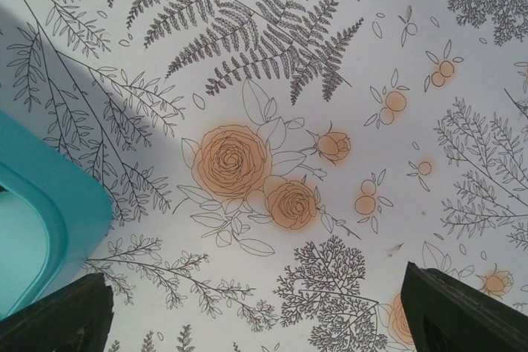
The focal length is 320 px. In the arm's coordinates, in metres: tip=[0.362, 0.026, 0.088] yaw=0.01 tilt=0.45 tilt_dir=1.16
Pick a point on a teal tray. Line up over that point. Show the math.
Teal tray: at (16, 249)
Where the gripper would land: (237, 234)
Error right in the image ≈ -0.110 m
Error up in the image ≈ -0.003 m
Image right, in the arm's axes = (cos(yaw), sin(yaw)) = (cos(0.01), sin(0.01)) = (1.000, 0.010)
Image up, in the arm's axes = (-sin(yaw), cos(yaw)) = (-0.010, 1.000)
Move = error right × image right + error up × image up = -0.110 × (1.000, 0.010) + (-0.003) × (-0.010, 1.000) = (-0.110, -0.004) m
New position = tip + move = (0.362, 0.026) + (-0.110, -0.004) = (0.252, 0.022) m
Distance to move = √((-0.110)² + (-0.004)²) = 0.110 m
Lined up before moving (within 0.02 m)? 0.110 ≥ 0.02, so no
